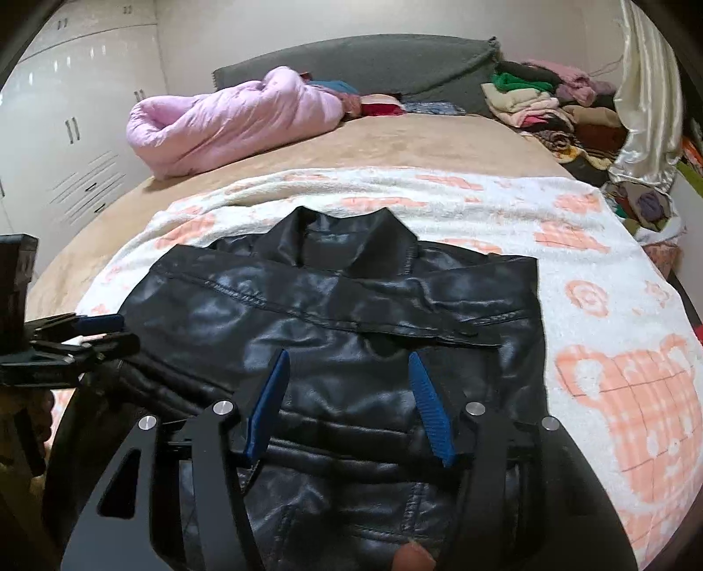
Which one is more distant from the lens: the grey headboard at (373,61) or pixel (362,399)? Don't guess: give "N/A" if it isn't shown.

The grey headboard at (373,61).

Can you tell me which is farther away, the pink quilt or pixel (356,126)? Don't guess: give "N/A" if it isn't shown.

Pixel (356,126).

If you stretched a string from pixel (393,68) straight to the tan bed at (395,141), how long would it be? Don't guess: give "N/A" if it isn't shown.

44.5 in.

Need depth of pixel (362,487) from the camera.

5.2 in.

